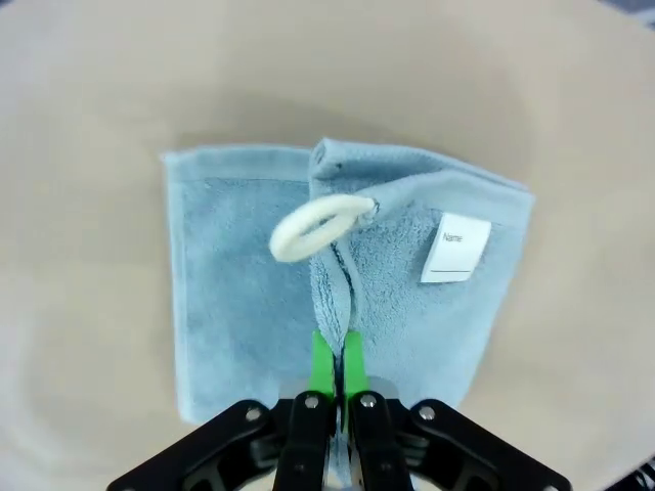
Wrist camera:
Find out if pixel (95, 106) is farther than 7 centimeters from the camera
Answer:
yes
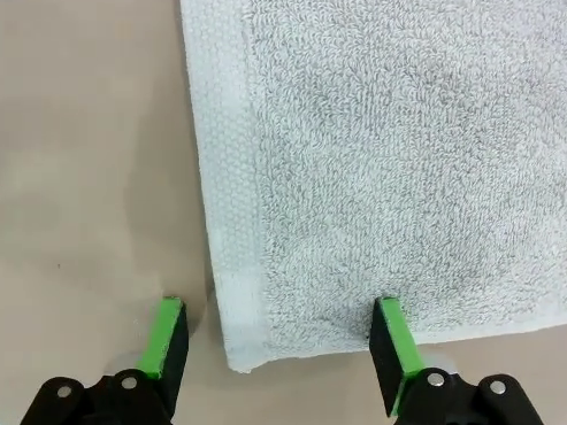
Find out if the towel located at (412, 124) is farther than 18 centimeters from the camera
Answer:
no
